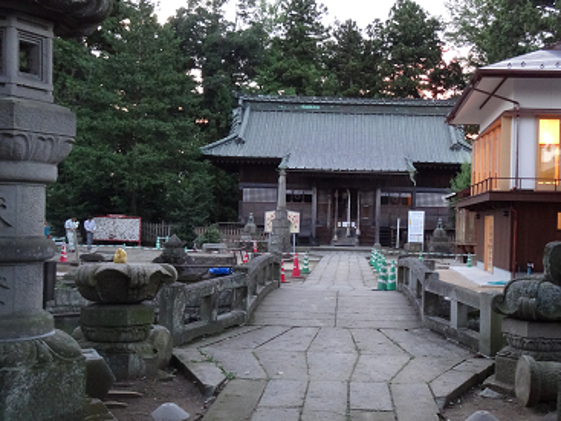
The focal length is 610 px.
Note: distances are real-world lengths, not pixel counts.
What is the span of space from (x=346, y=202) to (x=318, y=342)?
29.2 metres

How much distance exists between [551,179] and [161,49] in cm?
2324

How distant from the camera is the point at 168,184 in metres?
34.3

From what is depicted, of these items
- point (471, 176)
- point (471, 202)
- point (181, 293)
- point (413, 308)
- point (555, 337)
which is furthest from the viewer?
point (471, 176)

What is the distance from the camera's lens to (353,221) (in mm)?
36198

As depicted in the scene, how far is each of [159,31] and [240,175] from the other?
9009 millimetres

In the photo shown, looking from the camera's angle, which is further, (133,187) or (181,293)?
(133,187)

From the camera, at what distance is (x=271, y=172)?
3681 cm

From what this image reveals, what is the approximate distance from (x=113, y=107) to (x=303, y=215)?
38.7ft

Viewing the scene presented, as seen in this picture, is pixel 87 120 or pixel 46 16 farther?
pixel 87 120

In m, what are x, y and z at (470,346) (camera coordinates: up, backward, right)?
(-1.65, -7.17, 2.30)

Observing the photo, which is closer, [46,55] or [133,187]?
[46,55]

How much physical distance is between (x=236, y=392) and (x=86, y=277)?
1772mm

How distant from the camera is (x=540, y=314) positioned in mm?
5029

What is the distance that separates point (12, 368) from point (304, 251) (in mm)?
25711

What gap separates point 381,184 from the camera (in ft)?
117

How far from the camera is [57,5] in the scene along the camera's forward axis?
390cm

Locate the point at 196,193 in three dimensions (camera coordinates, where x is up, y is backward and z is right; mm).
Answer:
(926, -35302, -4632)

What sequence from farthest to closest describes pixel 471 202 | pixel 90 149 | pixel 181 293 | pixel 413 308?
pixel 90 149
pixel 471 202
pixel 413 308
pixel 181 293

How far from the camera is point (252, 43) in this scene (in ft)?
149

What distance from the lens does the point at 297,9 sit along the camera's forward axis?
50.0 metres

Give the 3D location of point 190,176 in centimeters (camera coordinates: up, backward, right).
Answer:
(190, -3598, -506)

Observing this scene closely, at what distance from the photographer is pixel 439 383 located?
567cm
